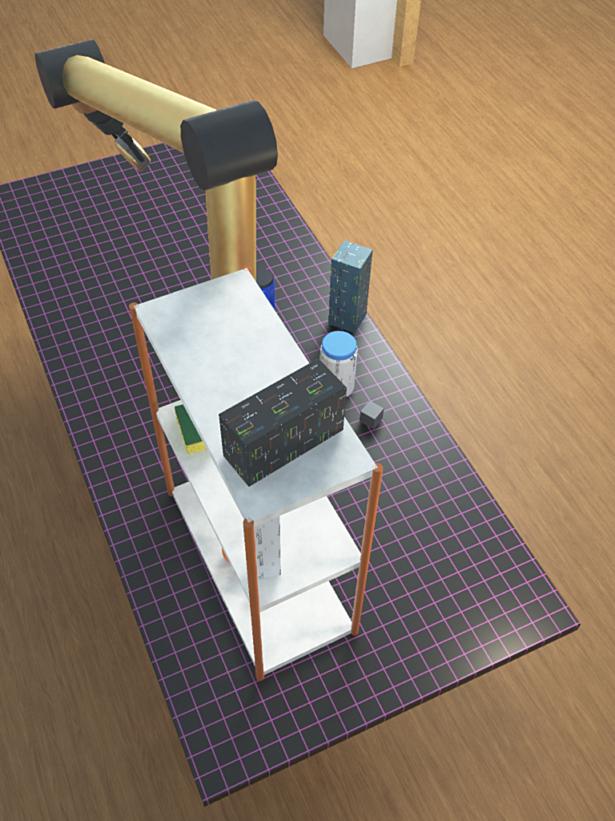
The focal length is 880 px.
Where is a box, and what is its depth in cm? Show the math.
Location: (283, 421)
Opposite edges: (223, 456), (343, 384)
Size in pixels = sqrt((343 - 223)^2 + (456 - 384)^2) = 140 px
Real size ≈ 18.9 cm
Depth = focal length * real size / size in pixels = 880 * 18.9 / 140 = 118.8 cm
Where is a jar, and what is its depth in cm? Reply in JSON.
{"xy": [340, 357], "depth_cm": 186.3}
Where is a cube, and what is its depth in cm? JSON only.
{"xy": [371, 414], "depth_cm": 190.8}
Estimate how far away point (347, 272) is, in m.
1.958
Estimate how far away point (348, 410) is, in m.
1.961
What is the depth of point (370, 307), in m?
3.034
